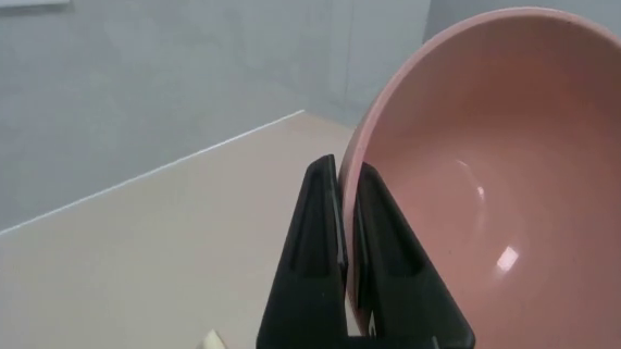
[request] distance camera point [147, 141]
(in millimetres)
[reply] 591mm
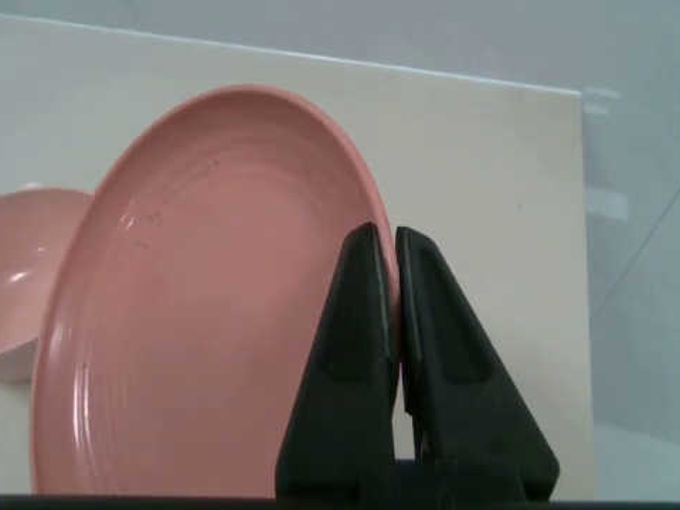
[request] distance camera point [339, 77]
(in millimetres)
[reply] 604mm
